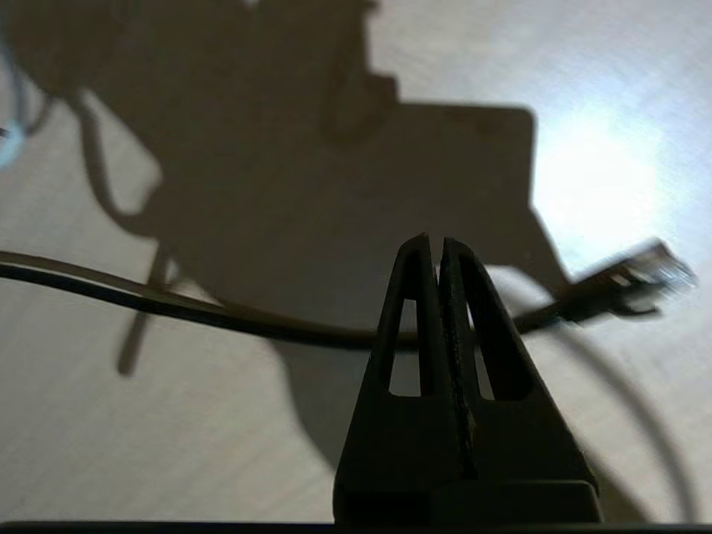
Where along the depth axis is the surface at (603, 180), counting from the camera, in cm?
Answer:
I'd say 15.6 centimetres.
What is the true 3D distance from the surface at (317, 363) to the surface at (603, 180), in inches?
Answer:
Around 5.1 inches, point to point.
